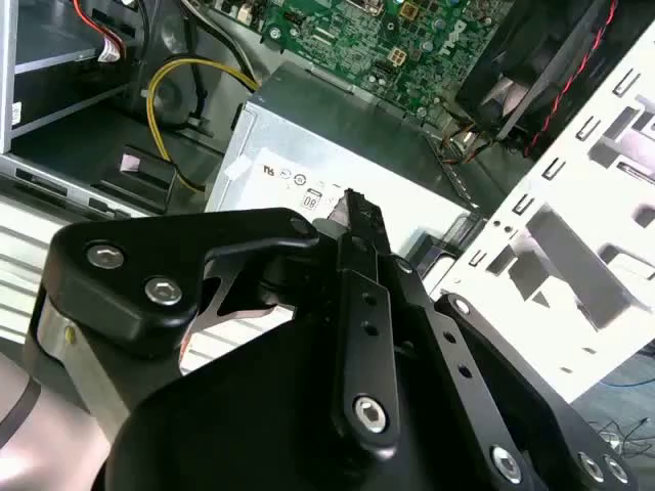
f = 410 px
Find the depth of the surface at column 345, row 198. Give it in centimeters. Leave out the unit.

15.9

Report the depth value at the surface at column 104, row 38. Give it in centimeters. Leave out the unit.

26.3

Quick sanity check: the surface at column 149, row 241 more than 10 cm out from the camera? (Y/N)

N

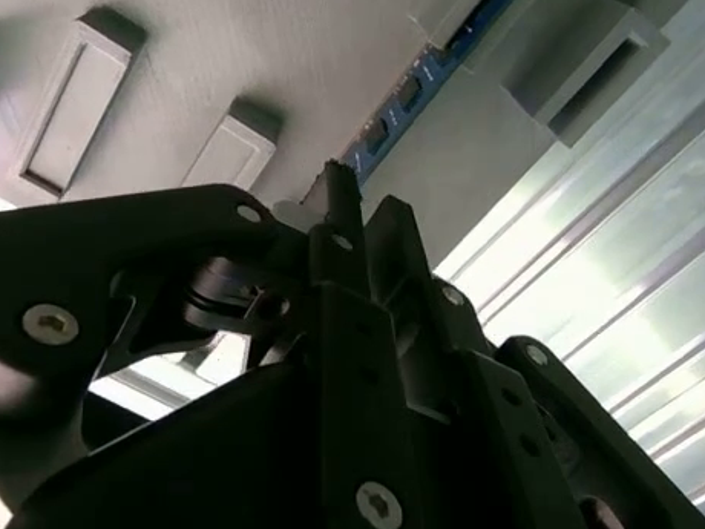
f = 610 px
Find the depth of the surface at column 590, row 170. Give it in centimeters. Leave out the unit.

20.6

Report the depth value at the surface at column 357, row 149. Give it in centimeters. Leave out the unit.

18.1

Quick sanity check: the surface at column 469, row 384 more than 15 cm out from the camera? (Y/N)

N

